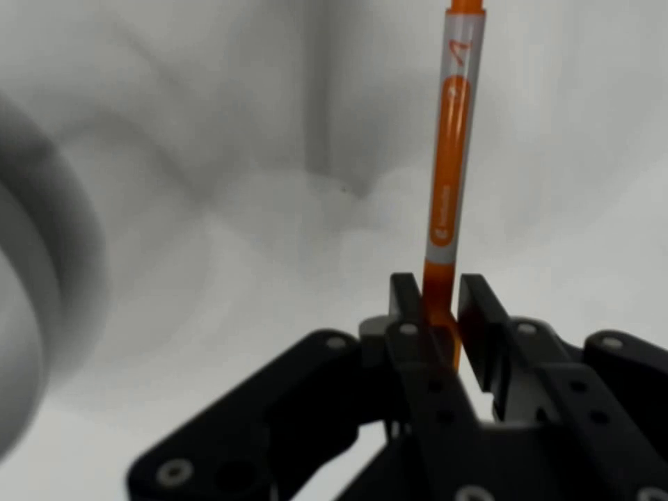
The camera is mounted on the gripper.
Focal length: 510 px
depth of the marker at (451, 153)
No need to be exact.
14 cm

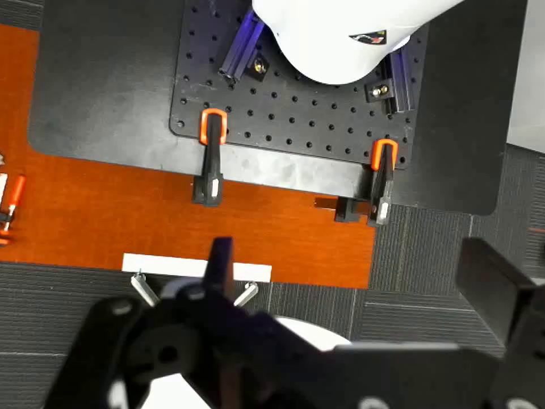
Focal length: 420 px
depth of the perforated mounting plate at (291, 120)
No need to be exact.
48 cm

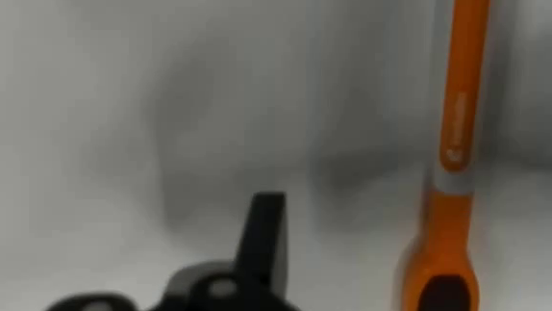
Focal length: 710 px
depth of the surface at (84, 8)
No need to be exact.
15 cm

